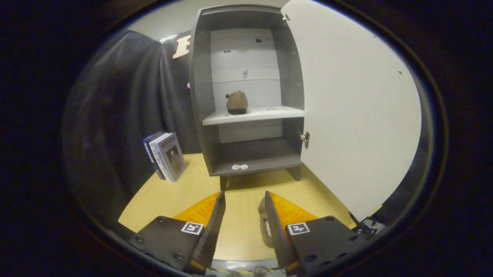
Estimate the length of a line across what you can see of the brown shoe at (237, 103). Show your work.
Physical size ~ 7.1 cm
Edges: (226, 107), (247, 100)
Size in pixels = sqrt((247 - 226)**2 + (107 - 100)**2) = 22 px
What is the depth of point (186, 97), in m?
0.69
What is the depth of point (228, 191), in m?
0.46
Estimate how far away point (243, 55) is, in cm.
50.1
